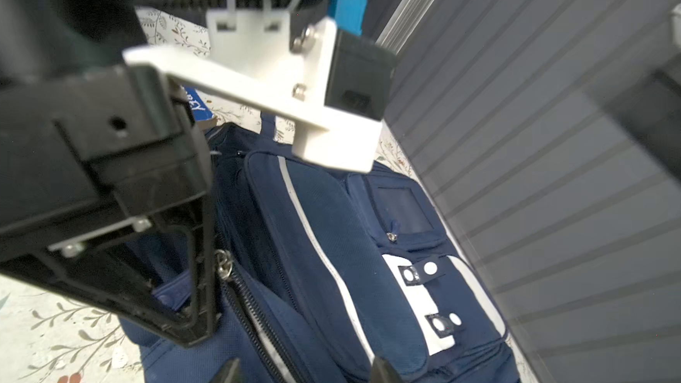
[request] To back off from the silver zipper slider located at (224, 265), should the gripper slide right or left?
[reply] right
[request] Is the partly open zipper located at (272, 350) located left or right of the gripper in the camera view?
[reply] left
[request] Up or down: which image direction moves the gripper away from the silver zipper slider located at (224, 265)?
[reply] down
